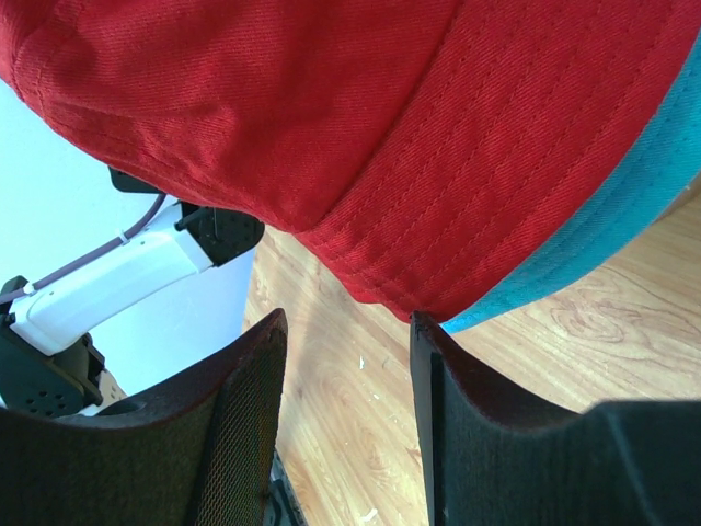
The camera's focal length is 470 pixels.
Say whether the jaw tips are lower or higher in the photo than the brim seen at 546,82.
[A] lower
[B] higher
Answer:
A
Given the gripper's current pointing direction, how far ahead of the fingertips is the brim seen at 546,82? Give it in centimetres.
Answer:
1.8 cm.
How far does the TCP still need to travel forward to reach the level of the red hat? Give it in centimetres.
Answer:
1.9 cm.
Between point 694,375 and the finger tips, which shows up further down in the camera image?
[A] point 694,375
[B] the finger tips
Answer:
A
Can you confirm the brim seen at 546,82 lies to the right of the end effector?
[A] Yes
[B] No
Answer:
A
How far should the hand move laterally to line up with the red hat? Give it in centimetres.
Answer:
1.7 cm right.
